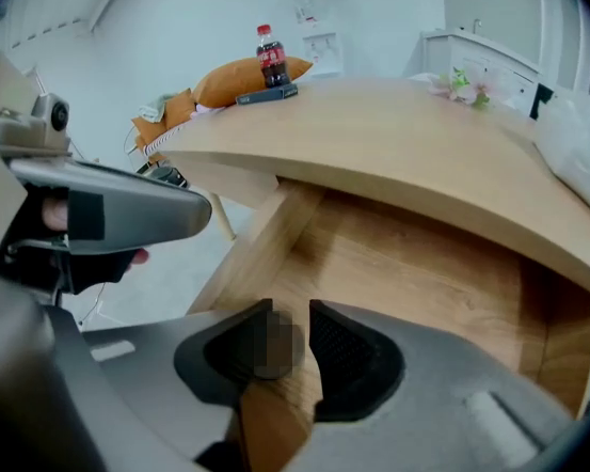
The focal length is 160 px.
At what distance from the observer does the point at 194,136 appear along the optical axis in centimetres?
21.1

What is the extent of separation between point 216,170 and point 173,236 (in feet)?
0.652

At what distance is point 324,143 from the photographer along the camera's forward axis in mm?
89

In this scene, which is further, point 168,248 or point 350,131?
point 168,248

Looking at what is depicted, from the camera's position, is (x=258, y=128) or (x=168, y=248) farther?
(x=168, y=248)

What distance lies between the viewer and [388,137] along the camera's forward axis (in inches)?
3.20

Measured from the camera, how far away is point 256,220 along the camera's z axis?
126 mm

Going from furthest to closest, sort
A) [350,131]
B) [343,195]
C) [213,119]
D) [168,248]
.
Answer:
[168,248] → [213,119] → [343,195] → [350,131]

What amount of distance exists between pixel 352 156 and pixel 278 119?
117mm

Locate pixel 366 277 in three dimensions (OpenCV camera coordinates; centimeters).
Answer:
(6.6, 3.9, 14.3)

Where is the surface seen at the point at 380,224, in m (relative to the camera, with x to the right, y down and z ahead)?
(0.092, -0.011, 0.163)

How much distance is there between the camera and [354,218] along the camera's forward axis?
0.174 metres

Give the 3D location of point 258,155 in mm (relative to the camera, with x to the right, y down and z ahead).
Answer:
(-25, -55, 101)

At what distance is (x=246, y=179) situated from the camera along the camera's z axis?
193 mm

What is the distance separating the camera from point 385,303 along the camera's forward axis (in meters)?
0.127

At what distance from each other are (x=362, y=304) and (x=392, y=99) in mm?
220

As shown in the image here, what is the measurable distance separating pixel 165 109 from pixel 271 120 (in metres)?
2.330

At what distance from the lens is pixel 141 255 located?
0.287 feet

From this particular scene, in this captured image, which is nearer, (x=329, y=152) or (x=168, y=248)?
(x=329, y=152)

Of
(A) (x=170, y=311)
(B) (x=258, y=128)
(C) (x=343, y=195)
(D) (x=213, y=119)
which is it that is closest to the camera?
(B) (x=258, y=128)

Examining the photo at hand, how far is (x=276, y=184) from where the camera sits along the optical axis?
0.162 metres

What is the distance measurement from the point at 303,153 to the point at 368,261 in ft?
0.381

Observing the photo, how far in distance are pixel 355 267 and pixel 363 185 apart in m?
0.097
